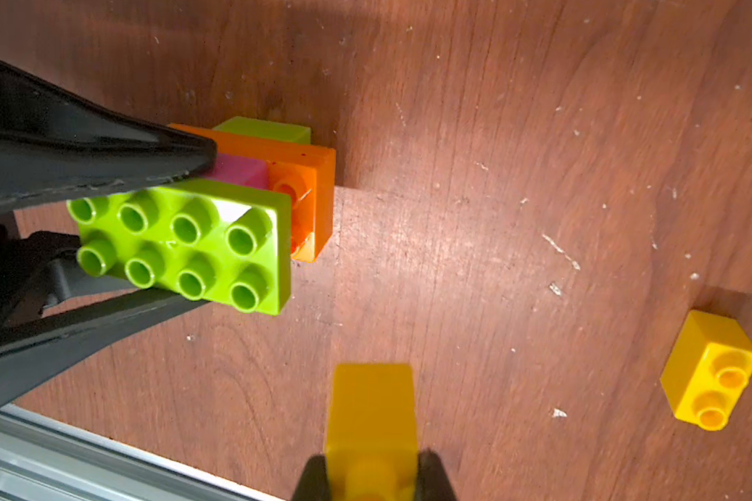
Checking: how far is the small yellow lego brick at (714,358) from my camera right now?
approx. 0.161 m
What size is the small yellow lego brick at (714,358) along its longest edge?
approx. 0.037 m
